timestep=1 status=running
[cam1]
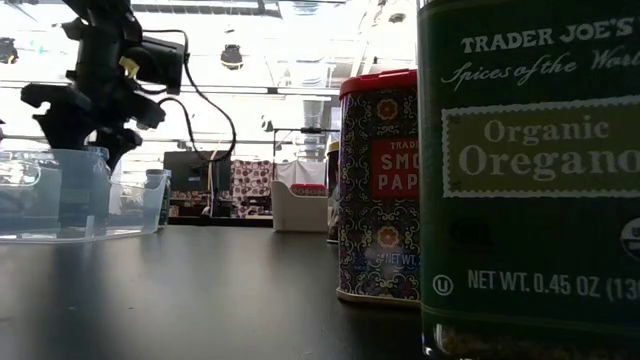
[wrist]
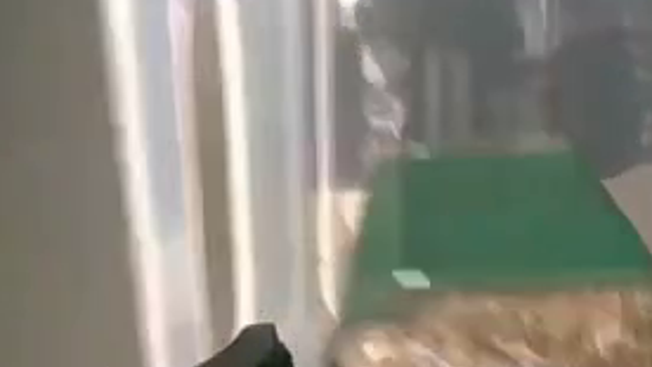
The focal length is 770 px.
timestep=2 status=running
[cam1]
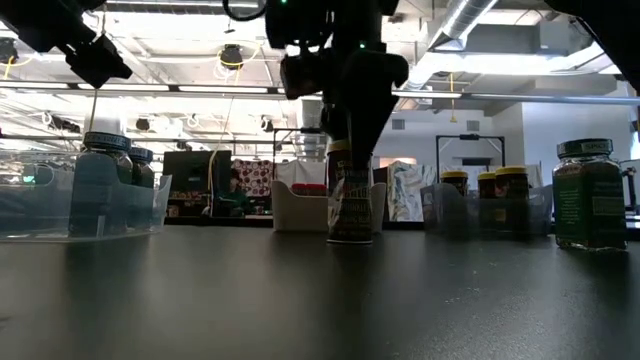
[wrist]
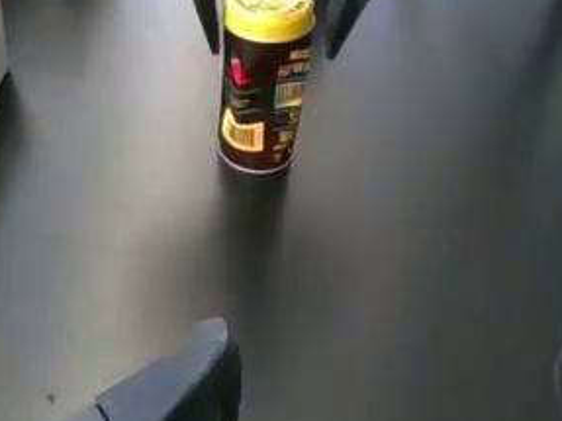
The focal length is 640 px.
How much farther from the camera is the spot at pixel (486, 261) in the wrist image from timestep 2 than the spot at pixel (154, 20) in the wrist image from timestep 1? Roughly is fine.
21 cm.
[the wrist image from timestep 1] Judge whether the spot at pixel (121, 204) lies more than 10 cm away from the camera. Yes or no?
Yes.
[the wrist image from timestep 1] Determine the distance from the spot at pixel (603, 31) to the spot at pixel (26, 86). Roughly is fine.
Around 12 cm.
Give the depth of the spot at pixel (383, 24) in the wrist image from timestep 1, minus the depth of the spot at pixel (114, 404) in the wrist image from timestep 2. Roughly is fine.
8 cm.
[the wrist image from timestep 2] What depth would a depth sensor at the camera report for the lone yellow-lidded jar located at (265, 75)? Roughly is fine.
Around 35 cm.
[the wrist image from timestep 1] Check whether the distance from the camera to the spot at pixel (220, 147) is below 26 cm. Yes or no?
Yes.
